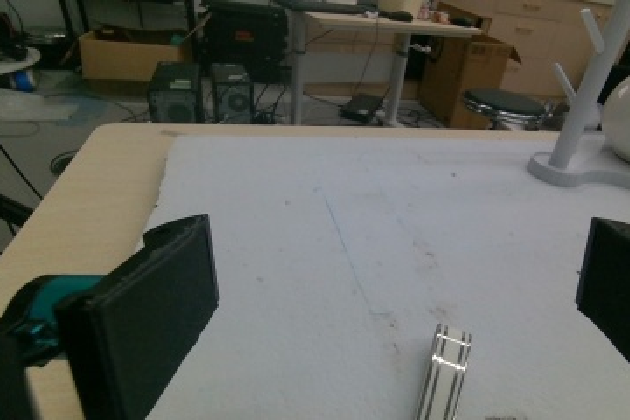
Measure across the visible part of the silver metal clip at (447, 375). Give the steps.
Physical size ~ 1.6 cm
Endpoints: (428, 371), (464, 379)
Size in pixels = sqrt((464 - 428)**2 + (379 - 371)**2) = 37 px
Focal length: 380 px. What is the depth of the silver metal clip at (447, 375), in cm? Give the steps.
Distance from the camera = focal length * physical size / size in pixels = 380 * 1.6 / 37 = 16.4 cm
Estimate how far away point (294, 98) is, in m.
1.832
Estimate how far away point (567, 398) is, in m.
0.192
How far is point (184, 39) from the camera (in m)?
2.301
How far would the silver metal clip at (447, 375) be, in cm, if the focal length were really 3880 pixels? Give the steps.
Distance from the camera = focal length * physical size / size in pixels = 3880 * 1.6 / 37 = 167.8 cm
